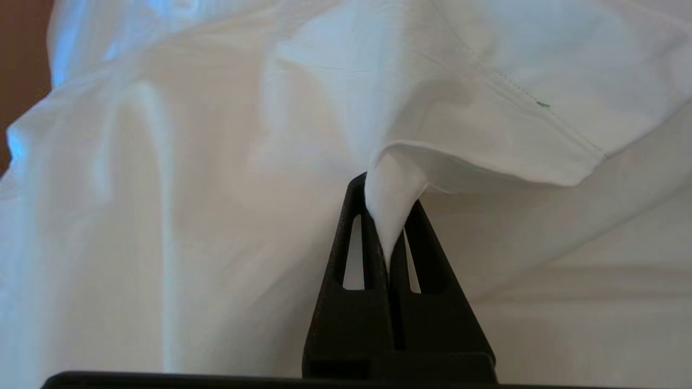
- Which is closer to where the photo was taken from, the spot at pixel x=92, y=32 or the spot at pixel x=592, y=273?
- The spot at pixel x=592, y=273.
- Determine whether the spot at pixel x=11, y=75 is positioned at a distance of less than 0.9 m from the camera.
- No.
- Would you say the spot at pixel x=28, y=77 lies more than 2.5 m from where the camera is?
- No.
- The spot at pixel x=38, y=53 is how far from the camera?
- 1.73 m.
